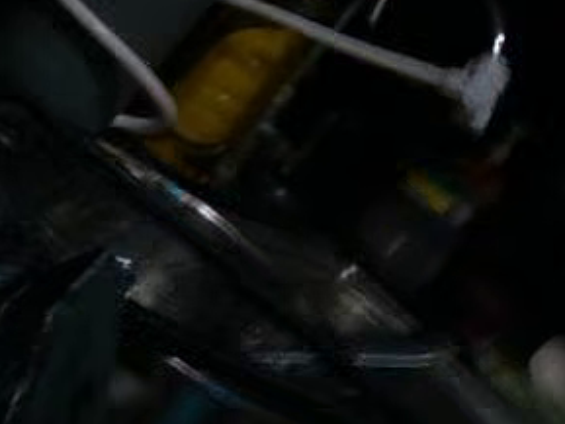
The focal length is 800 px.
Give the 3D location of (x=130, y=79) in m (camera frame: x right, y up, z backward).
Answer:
(-0.104, 0.091, -0.542)

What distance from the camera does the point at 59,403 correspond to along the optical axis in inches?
3.22

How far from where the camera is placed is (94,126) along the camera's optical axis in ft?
1.814

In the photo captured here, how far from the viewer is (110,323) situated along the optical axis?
3.96 inches

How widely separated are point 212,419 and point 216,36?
0.510 m

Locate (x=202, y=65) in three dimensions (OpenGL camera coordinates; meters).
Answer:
(-0.067, 0.122, -0.657)

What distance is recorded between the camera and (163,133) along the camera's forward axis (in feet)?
2.174

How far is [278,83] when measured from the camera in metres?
0.699

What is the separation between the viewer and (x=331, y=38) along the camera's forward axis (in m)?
0.624

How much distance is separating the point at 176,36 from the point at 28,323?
1.621 ft

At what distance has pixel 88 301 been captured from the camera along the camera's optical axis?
0.092 meters

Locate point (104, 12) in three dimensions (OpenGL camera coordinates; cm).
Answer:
(-11.5, 13.0, -51.5)

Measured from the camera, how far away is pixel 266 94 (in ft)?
2.288

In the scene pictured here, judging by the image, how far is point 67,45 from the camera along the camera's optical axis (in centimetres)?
51.4

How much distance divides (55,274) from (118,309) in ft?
0.041

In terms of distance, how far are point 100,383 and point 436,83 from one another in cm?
56.3

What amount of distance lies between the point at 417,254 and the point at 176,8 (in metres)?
0.626
